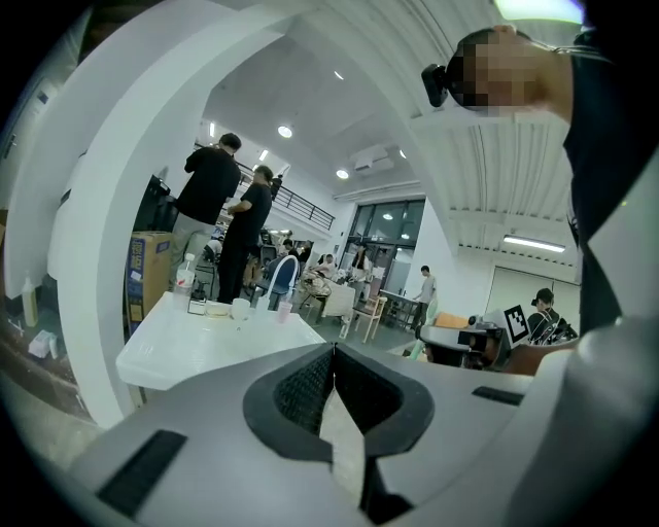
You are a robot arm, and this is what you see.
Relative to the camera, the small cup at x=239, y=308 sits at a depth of 62.1 cm.
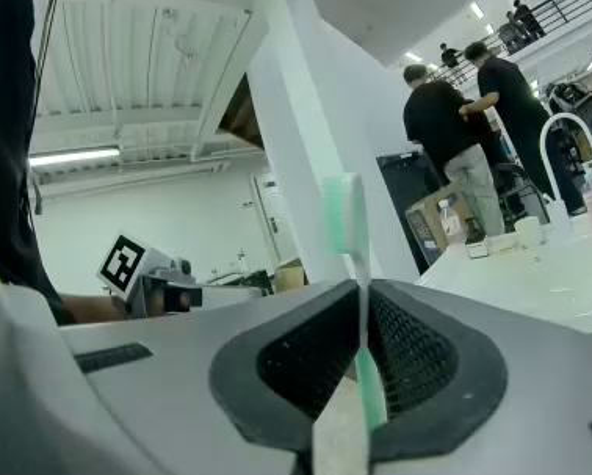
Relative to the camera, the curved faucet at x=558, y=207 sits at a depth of 41.3 cm.
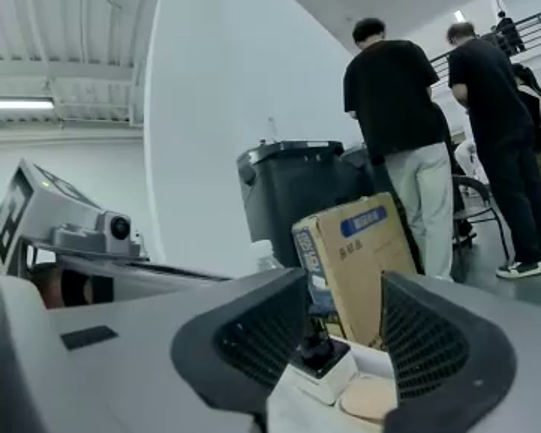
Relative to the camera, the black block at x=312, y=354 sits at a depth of 28.6 cm.
